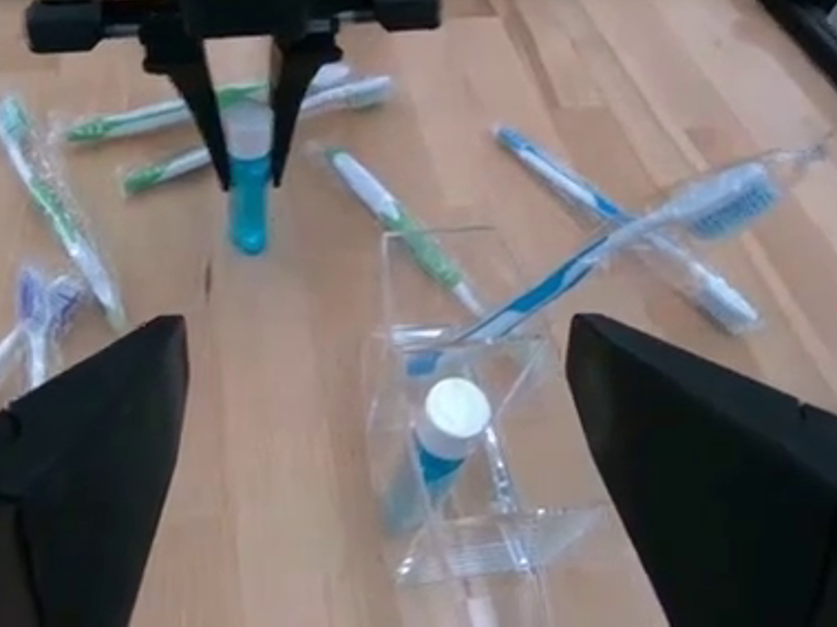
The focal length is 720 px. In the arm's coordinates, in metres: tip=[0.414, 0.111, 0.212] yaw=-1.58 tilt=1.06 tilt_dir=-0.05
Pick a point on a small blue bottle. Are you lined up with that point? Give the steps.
Small blue bottle: at (458, 413)
Where the gripper would land if lowered vertically: below the image
Gap right in the image ≈ 0.046 m
Gap up in the image ≈ 0.053 m
Image right, in the arm's axes = (cos(yaw), sin(yaw)) = (cos(-1.58), sin(-1.58)) = (-0.009, -1.000)
Image up, in the arm's axes = (-sin(yaw), cos(yaw)) = (1.000, -0.009)
Move = gap right * image right + gap up * image up = 0.046 * (-0.009, -1.000) + 0.053 * (1.000, -0.009) = (0.053, -0.046) m
New position = tip + move = (0.414, 0.111) + (0.053, -0.046) = (0.467, 0.065) m
Length of the move = sqrt(0.053^2 + (-0.046)^2) = 0.070 m
Lined up (within 0.02 m)? 0.070 >= 0.02, so no
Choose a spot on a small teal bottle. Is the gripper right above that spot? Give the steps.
Small teal bottle: at (246, 115)
Where the gripper would land if lowered vertically: below the image
Gap right in the image ≈ -0.037 m
Gap up in the image ≈ 0.201 m
Image right, in the arm's axes = (cos(yaw), sin(yaw)) = (cos(-1.58), sin(-1.58)) = (-0.009, -1.000)
Image up, in the arm's axes = (-sin(yaw), cos(yaw)) = (1.000, -0.009)
Move = gap right * image right + gap up * image up = -0.037 * (-0.009, -1.000) + 0.201 * (1.000, -0.009) = (0.201, 0.035) m
New position = tip + move = (0.414, 0.111) + (0.201, 0.035) = (0.615, 0.146) m
Length of the move = sqrt(0.201^2 + 0.035^2) = 0.204 m
Lined up (within 0.02 m)? 0.204 >= 0.02, so no
